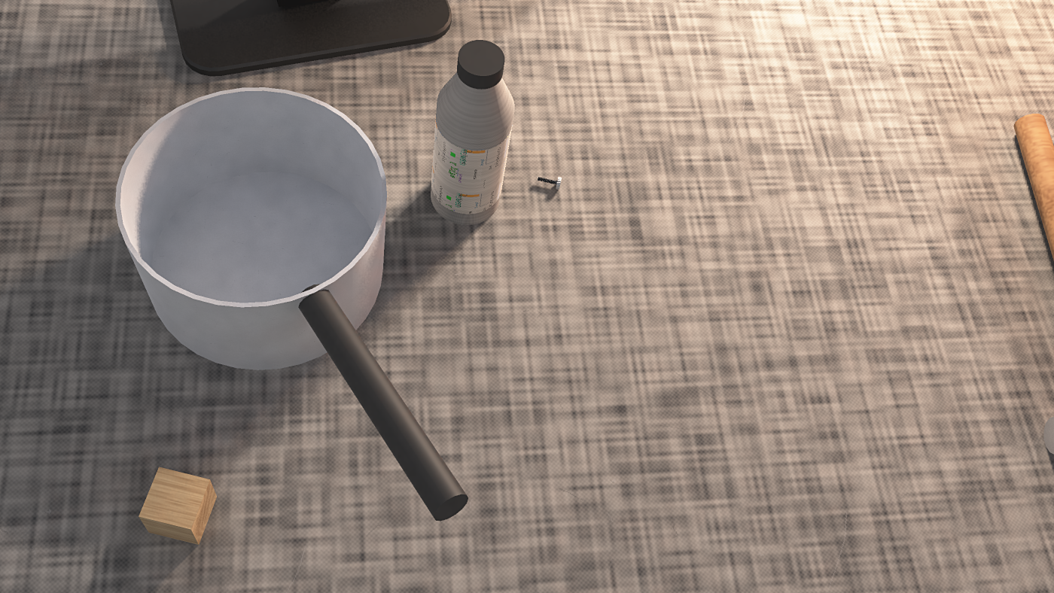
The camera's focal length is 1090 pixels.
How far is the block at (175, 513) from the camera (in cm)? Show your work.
Real span ≈ 4.0 cm
Edges: (170, 537), (186, 473)
Span in pixels = √((186 − 170)² + (537 − 473)²) = 66 px
Depth = focal length × real span / span in pixels = 1090 × 4.0 / 66 = 66.1 cm
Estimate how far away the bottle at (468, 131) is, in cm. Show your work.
Real span ≈ 5.0 cm
Edges: (435, 129), (509, 135)
Span in pixels = √((509 − 435)² + (135 − 129)²) = 74 px
Depth = focal length × real span / span in pixels = 1090 × 5.0 / 74 = 73.6 cm
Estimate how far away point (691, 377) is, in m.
0.78
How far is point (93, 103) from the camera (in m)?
0.83
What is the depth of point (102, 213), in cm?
78.9
